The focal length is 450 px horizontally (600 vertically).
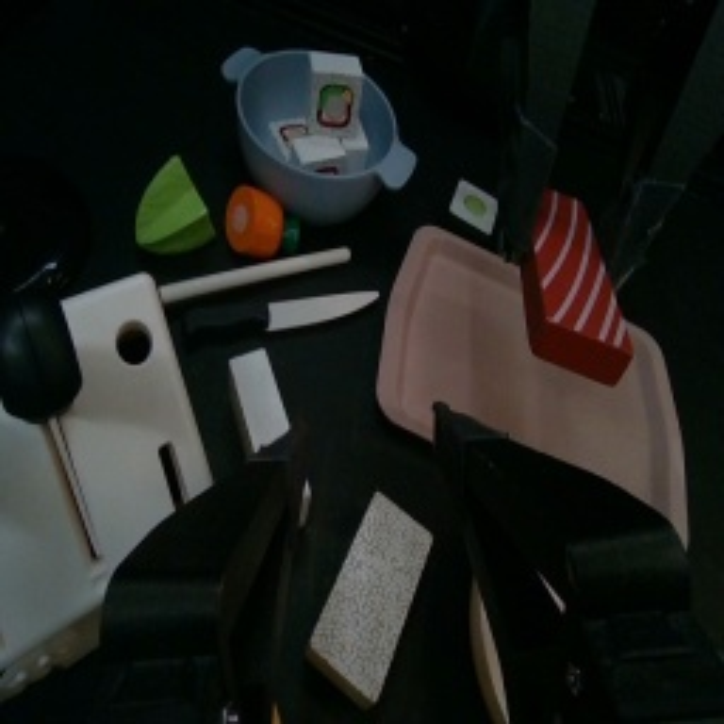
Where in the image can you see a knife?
(270,312)

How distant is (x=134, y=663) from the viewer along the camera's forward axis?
0.225 feet

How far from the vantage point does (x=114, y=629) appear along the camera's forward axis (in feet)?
0.225

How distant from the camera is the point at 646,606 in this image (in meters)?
0.071

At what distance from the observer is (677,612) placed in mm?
71

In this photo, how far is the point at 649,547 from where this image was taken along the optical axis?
0.072 meters

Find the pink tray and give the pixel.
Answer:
(453, 369)

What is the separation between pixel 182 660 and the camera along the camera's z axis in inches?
2.71

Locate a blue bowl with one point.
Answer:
[272,154]

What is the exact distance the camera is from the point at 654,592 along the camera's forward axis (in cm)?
7.1
